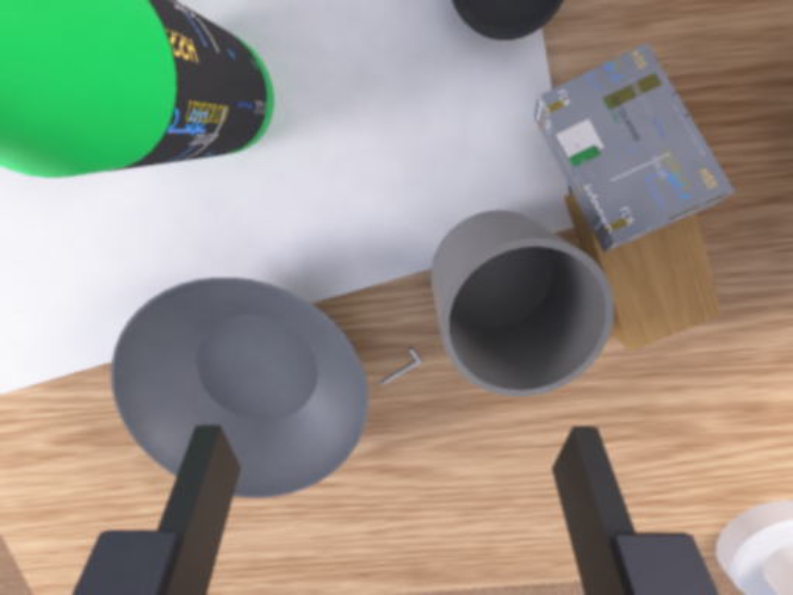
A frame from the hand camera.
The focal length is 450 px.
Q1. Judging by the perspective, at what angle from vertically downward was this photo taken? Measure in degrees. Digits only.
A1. 20

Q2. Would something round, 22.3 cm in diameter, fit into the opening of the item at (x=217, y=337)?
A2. no

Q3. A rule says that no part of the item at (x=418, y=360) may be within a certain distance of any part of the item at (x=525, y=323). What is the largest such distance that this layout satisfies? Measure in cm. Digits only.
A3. 3.5

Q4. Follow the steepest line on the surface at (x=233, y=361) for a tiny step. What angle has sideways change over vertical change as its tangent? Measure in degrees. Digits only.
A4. 90

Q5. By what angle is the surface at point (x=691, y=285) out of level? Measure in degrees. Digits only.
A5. 0

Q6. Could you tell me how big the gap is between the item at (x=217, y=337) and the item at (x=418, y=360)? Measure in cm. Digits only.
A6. 3.2

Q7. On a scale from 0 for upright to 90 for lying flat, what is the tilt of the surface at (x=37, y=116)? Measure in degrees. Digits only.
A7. 26

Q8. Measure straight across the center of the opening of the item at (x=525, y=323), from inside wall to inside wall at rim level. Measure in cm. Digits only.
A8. 7.8

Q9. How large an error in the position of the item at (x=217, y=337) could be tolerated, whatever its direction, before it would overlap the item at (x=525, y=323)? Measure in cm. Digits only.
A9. 5.4

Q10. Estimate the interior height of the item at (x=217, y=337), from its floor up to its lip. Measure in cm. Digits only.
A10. 3.6

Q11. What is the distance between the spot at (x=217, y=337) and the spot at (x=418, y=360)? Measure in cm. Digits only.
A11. 14.2

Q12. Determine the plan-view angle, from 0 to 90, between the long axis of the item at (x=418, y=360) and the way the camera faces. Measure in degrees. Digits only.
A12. 55

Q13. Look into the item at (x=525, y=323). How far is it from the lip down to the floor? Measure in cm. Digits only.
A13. 7.9

